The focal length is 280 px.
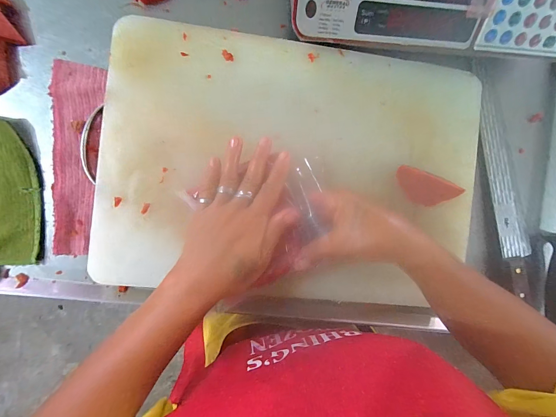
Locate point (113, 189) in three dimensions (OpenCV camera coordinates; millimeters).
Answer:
(-177, -21, 302)

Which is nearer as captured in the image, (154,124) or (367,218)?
(367,218)

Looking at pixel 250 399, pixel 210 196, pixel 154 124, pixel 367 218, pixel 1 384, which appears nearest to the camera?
pixel 250 399

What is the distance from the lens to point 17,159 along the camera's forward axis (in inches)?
12.18

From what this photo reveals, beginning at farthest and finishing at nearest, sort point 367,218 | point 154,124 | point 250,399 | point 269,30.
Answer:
1. point 269,30
2. point 154,124
3. point 367,218
4. point 250,399

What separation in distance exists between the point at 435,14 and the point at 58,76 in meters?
0.420

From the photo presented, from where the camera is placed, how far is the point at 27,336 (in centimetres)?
107.4

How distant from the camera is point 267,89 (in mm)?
313

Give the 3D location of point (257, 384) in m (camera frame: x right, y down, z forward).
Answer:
(-0.014, 0.118, 0.188)

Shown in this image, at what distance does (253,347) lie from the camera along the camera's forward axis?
253 mm

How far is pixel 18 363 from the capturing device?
105.5 centimetres

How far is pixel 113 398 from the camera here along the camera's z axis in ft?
0.720

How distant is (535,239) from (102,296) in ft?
1.838

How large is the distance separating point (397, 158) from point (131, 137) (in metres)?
0.303

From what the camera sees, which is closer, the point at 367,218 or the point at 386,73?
the point at 367,218

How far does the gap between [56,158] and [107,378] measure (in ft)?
0.795

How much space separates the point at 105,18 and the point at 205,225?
280 millimetres

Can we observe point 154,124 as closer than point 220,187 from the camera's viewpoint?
No

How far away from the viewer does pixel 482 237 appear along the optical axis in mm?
365

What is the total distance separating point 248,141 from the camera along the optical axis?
31.1 cm

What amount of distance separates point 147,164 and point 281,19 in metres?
0.238

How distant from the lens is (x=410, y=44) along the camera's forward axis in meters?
0.305

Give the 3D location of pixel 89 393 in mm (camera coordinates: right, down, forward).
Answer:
(-141, 138, 214)
